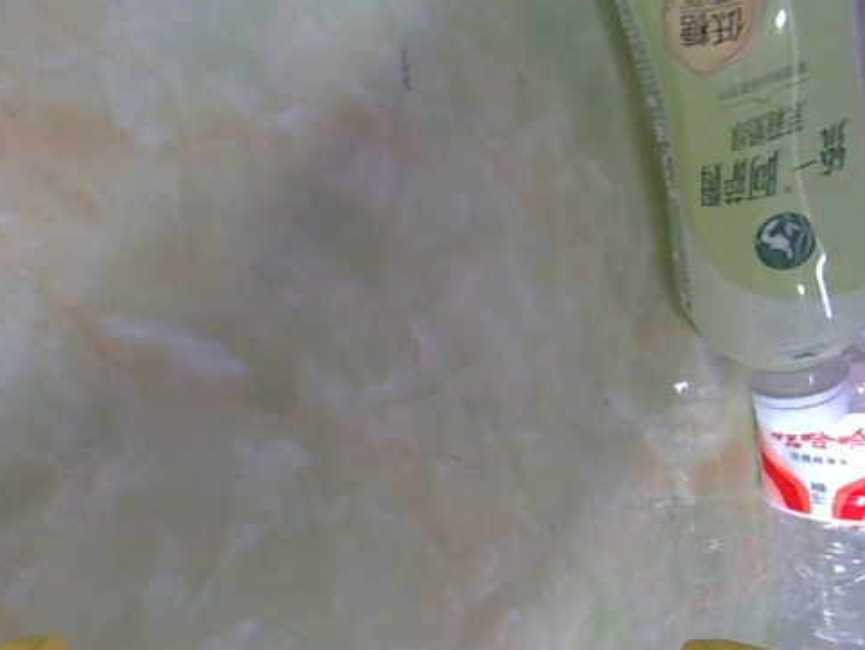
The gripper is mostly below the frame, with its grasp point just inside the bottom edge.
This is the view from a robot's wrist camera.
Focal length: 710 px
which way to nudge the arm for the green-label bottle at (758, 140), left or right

Pretty sure it's right.

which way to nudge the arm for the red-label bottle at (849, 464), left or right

Pretty sure it's right.

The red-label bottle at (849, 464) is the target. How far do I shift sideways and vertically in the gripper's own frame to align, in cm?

Go 18.3cm to the right and 7.8cm down.

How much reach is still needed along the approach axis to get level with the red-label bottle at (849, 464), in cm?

Roughly 16.0cm ahead of the tips.

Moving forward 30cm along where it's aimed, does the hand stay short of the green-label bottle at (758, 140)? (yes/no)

No.

